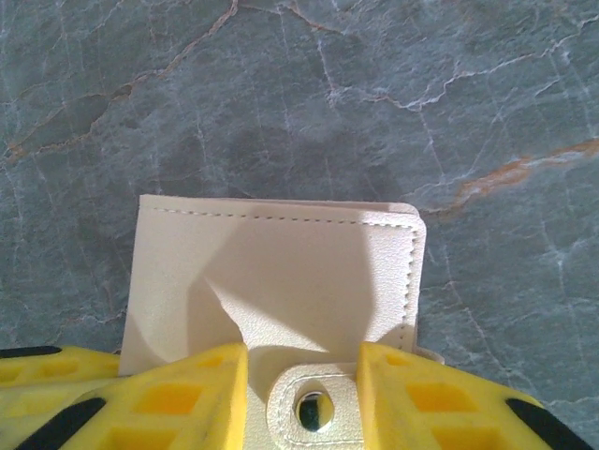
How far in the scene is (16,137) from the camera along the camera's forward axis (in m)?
0.17

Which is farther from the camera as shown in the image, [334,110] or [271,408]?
[334,110]

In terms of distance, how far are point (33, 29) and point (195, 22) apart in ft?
0.29

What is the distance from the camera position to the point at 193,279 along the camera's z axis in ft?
0.32

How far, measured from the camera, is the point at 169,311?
0.10m

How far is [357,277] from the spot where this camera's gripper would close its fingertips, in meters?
0.03

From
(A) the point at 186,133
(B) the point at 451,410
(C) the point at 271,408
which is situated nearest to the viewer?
(B) the point at 451,410

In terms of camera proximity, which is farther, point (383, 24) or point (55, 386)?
point (383, 24)

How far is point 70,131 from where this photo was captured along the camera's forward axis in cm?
15.5

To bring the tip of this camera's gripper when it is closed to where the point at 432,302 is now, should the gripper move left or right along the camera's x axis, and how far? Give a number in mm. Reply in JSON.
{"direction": "right", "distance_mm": 37}

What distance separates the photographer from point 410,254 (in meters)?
0.09

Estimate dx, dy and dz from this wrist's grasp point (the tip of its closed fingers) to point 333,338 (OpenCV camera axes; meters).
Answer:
(0.007, -0.005, 0.001)

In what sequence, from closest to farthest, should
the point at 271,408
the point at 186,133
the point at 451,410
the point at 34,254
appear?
the point at 451,410 < the point at 271,408 < the point at 186,133 < the point at 34,254

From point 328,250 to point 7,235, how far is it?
0.526ft

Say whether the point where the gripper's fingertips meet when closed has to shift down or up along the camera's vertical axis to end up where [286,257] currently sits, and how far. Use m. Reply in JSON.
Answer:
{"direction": "up", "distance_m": 0.026}

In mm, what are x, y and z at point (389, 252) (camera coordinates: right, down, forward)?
(22, 8, 94)

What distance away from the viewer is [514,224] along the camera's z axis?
0.10 metres

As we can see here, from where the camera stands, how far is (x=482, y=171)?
0.10m

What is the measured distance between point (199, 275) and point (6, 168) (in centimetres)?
13.7

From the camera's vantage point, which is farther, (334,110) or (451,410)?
(334,110)

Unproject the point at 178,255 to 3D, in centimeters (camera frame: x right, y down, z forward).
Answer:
(-3.4, 0.9, 9.8)

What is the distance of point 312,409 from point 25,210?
0.16 m

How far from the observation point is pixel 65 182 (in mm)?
155

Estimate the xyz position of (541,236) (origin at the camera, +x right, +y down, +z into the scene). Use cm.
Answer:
(6.4, 0.4, 9.7)

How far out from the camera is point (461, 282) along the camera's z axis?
4.08 inches

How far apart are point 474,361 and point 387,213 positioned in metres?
0.05
